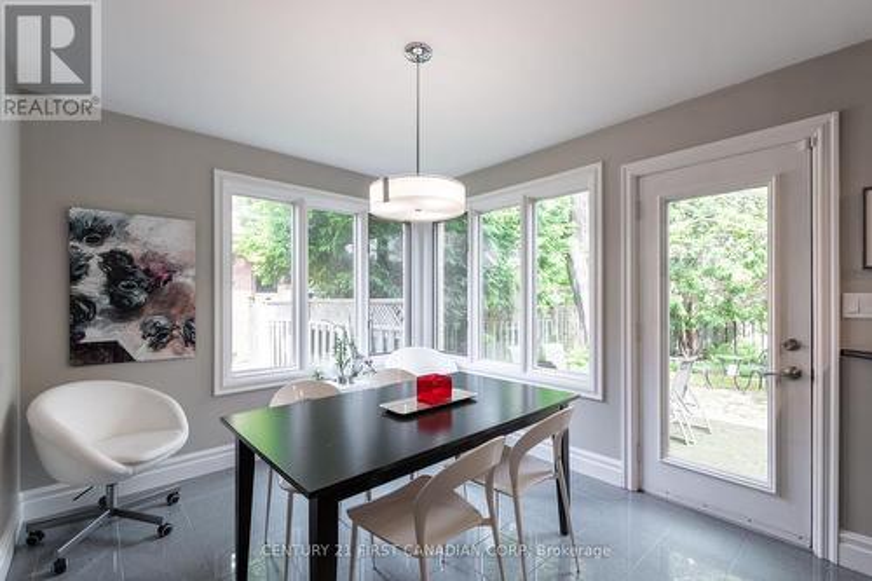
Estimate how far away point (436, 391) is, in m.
2.221
